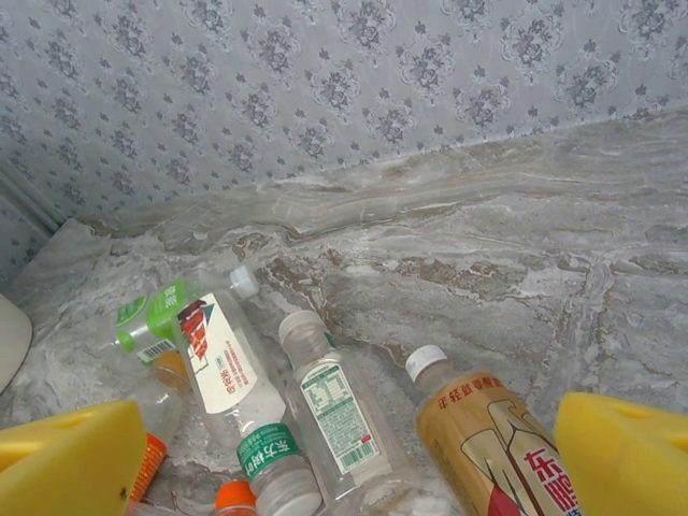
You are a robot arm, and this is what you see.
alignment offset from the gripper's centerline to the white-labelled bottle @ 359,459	Right: 0.8 centimeters, down: 14.2 centimeters
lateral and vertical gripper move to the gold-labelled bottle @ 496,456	Right: 7.9 centimeters, down: 11.7 centimeters
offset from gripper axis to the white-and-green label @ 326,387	Left: 1.4 centimeters, down: 13.1 centimeters
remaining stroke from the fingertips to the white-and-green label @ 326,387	15.3 centimeters
